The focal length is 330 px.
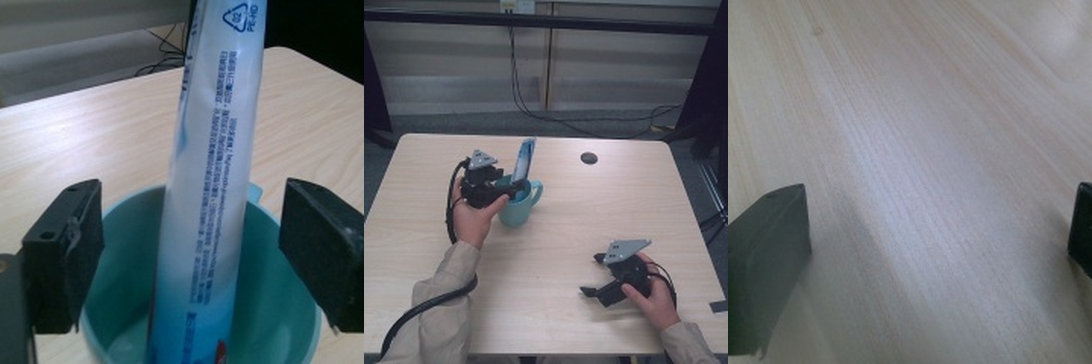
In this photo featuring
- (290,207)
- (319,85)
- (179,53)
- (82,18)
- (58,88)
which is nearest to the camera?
(290,207)

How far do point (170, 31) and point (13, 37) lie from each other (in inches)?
47.51

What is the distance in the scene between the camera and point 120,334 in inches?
7.00

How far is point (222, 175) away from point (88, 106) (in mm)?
283

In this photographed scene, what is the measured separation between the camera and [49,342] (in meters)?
0.183

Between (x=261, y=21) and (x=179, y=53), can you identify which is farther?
(x=179, y=53)

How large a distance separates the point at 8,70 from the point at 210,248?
6.334 feet

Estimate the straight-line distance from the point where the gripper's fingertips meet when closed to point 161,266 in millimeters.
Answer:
26

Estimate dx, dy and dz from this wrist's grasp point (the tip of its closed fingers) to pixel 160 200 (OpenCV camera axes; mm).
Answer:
(-12, 1, 31)

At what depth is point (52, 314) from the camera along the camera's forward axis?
0.234 ft

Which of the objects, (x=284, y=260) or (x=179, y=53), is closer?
(x=284, y=260)

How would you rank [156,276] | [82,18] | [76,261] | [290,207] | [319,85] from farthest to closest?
[82,18] > [319,85] > [156,276] > [290,207] > [76,261]

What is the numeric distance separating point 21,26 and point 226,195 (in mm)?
1475

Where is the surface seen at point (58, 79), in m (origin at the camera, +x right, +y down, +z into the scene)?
(-0.661, -0.547, 1.714)

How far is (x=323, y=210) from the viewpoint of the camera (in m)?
0.082

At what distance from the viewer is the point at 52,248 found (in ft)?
0.219

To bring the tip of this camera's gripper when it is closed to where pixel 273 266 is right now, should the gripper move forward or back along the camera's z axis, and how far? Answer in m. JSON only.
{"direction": "forward", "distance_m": 0.029}

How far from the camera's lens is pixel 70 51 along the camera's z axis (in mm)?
1956

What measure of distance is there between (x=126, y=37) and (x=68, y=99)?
2077 millimetres

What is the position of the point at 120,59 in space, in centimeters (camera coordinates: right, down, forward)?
(-37.7, -74.5, 198.5)

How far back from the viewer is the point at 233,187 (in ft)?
0.353

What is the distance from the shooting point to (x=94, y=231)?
9.1 cm

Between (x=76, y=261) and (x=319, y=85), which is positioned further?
(x=319, y=85)

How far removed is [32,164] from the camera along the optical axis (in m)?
0.279

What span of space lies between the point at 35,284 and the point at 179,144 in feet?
0.202

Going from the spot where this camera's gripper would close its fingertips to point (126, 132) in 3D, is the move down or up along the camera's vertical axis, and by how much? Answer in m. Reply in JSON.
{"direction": "up", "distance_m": 0.058}

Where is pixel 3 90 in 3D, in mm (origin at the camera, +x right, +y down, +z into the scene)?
(-869, -448, 1545)
